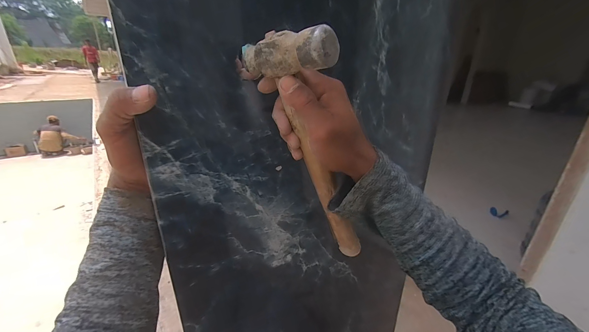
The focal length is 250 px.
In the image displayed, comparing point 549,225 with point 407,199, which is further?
point 549,225

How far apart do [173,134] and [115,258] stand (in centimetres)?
12.6

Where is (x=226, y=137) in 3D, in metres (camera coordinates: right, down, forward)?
(-0.075, -0.032, 0.277)

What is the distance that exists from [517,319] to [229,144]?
1.103 feet

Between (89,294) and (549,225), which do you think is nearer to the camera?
(89,294)

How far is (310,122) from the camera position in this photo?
21.9 cm

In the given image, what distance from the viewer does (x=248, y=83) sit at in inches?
10.82

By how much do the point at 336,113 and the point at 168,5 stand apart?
17.0 centimetres

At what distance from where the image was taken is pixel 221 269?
0.326m

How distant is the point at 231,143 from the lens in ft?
0.927

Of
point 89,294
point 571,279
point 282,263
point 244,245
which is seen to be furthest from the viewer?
point 571,279

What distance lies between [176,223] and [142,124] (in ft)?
0.363

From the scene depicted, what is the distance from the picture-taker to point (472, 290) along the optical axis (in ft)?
0.891

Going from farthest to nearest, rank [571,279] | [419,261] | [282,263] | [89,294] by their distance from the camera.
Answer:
[571,279], [282,263], [419,261], [89,294]

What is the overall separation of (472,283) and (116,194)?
0.382 metres

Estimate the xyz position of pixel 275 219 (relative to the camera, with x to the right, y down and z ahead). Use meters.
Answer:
(-0.028, 0.077, 0.358)

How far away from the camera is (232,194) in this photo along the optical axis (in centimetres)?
30.4

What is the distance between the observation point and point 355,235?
0.378 meters

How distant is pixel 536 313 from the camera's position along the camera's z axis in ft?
0.778

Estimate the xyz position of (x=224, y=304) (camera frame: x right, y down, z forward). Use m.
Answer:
(-0.098, 0.192, 0.348)

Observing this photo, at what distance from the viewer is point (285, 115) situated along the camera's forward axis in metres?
0.256

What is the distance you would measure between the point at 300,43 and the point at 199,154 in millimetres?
154
